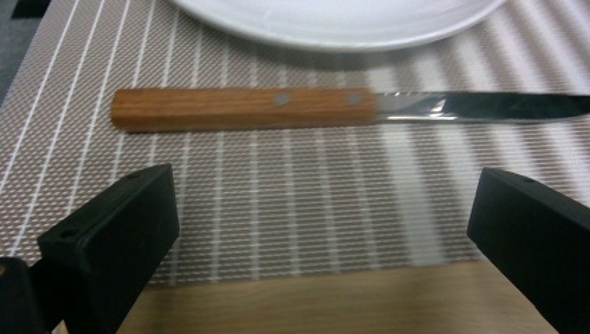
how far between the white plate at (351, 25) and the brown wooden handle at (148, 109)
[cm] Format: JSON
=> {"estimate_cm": 9.6}
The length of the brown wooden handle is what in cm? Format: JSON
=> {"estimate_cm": 9.7}
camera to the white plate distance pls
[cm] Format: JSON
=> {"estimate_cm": 14.0}
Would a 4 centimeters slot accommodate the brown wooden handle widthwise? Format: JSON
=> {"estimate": true}
